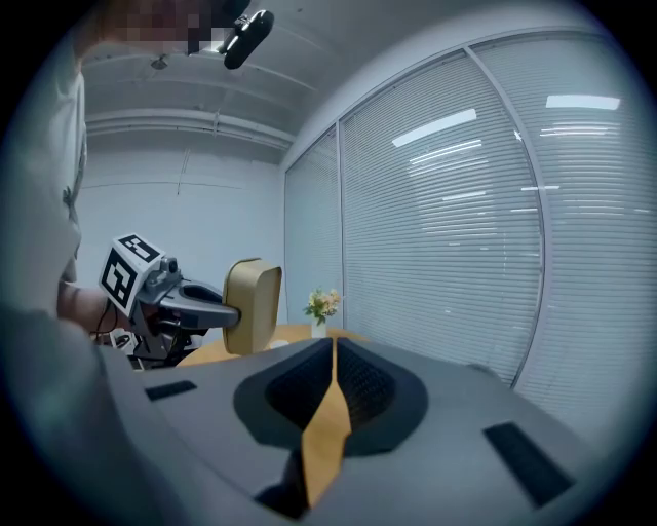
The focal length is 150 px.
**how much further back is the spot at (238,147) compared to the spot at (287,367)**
Close to 161 centimetres.

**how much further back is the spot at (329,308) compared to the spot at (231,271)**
Close to 47 centimetres.

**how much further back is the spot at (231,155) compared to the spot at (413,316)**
Close to 93 centimetres.

